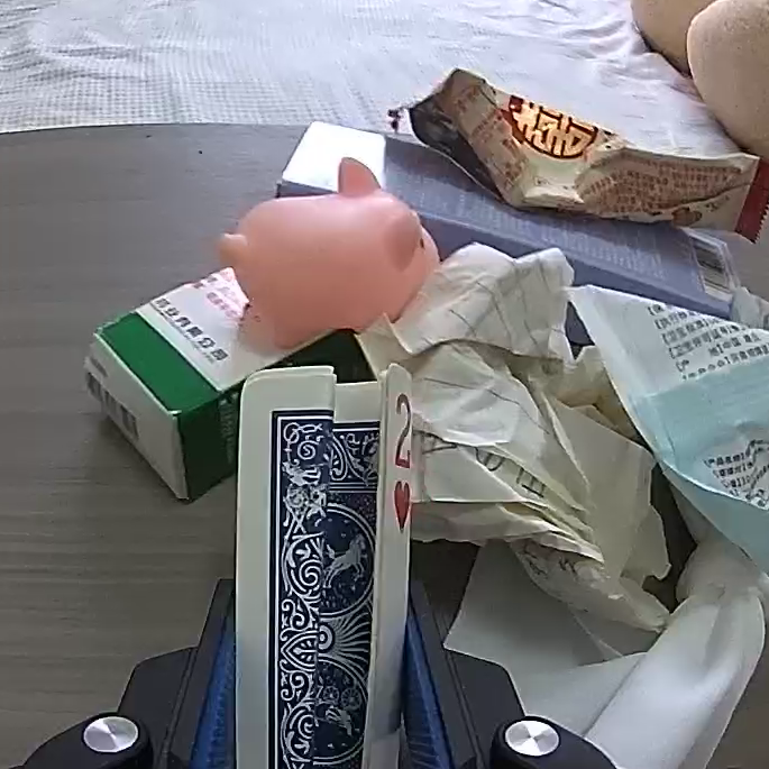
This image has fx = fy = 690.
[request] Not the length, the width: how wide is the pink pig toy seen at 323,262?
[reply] Maybe 1.6 in.
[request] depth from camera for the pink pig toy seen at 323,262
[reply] 5.4 in, roughly.
